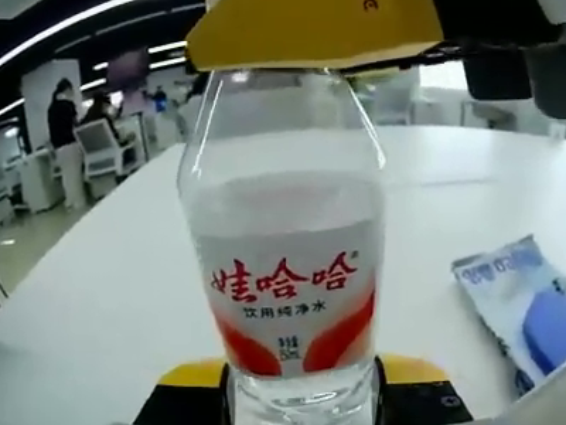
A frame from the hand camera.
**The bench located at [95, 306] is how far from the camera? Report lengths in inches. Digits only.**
8.2

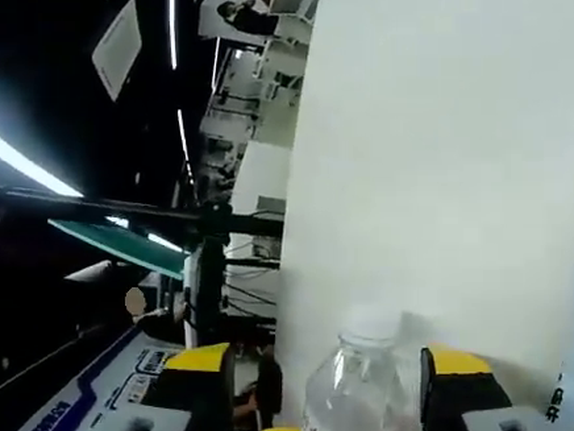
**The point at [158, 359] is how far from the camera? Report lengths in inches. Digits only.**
129.1

